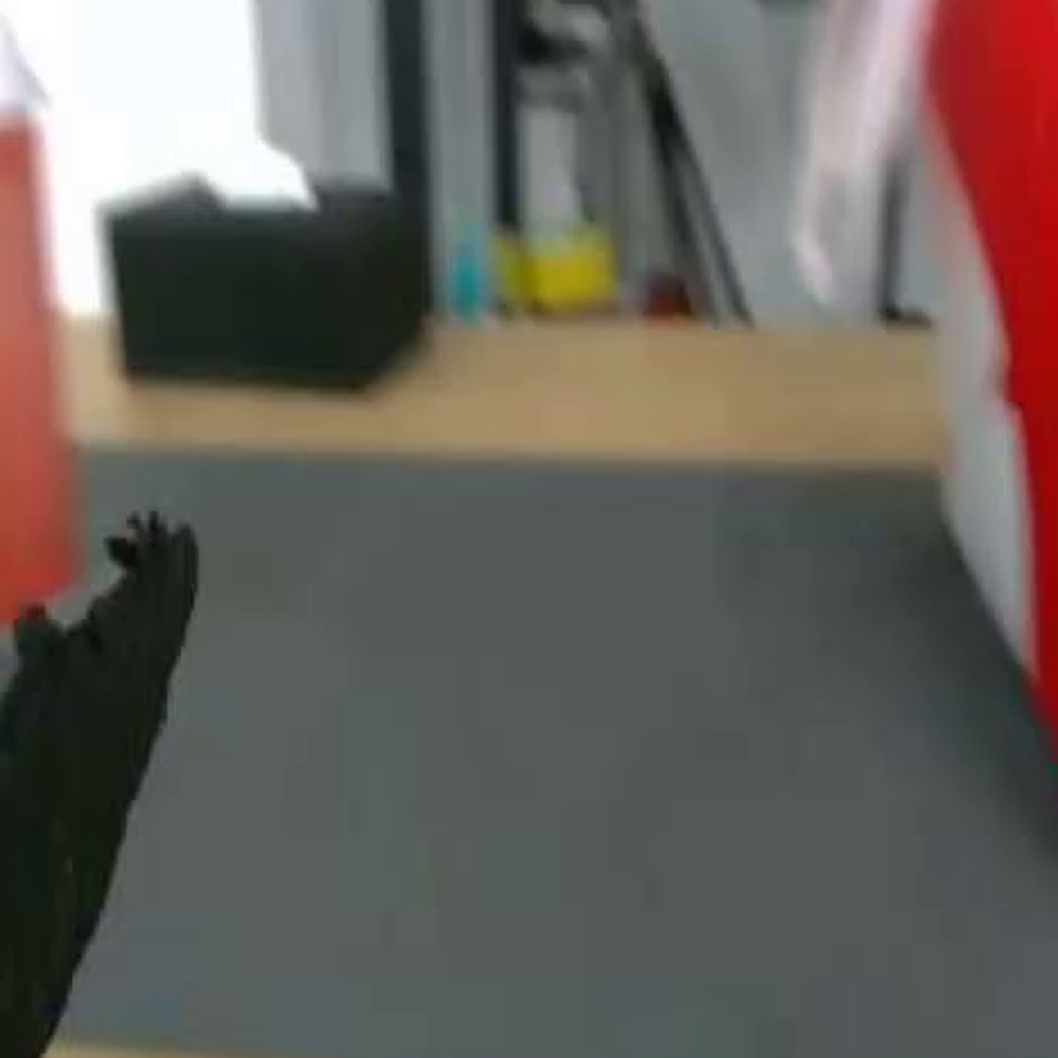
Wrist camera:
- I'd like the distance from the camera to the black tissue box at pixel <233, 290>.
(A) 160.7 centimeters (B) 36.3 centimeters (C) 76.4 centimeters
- (C) 76.4 centimeters
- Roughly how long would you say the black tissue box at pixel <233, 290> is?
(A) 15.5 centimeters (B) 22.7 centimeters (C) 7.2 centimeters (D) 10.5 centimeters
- (B) 22.7 centimeters
